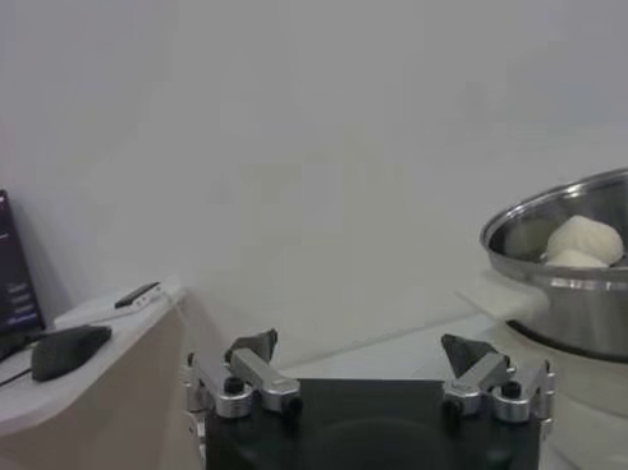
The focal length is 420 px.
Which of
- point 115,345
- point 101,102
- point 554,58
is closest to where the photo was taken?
point 115,345

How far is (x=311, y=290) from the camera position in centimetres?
73.8

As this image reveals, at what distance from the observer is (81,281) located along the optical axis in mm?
782

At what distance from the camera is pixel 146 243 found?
0.75 m

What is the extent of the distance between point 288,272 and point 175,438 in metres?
0.41

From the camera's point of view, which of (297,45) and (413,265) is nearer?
(297,45)

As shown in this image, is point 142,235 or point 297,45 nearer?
point 297,45

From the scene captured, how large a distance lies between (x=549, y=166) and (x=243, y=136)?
49.8cm

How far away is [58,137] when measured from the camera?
73.3cm

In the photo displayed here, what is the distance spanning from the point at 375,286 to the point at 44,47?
666mm

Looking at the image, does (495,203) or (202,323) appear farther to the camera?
(202,323)

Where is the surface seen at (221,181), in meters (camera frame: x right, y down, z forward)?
(-0.152, -0.088, 0.717)

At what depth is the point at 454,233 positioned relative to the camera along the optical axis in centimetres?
69.1

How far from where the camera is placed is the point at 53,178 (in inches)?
29.47

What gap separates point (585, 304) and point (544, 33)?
0.50 m

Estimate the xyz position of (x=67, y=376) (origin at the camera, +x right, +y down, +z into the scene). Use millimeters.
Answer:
(-283, 163, 502)

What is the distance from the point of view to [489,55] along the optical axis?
62.8cm

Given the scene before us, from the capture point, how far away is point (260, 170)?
2.314 feet

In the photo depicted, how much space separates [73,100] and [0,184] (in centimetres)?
20.3

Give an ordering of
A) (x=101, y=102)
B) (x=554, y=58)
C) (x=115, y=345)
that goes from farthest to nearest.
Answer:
(x=101, y=102), (x=554, y=58), (x=115, y=345)

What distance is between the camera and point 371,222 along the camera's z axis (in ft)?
2.31

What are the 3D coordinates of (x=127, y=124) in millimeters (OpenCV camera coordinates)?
(-306, -182, 714)

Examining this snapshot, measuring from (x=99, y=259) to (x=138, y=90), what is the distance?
0.30 m
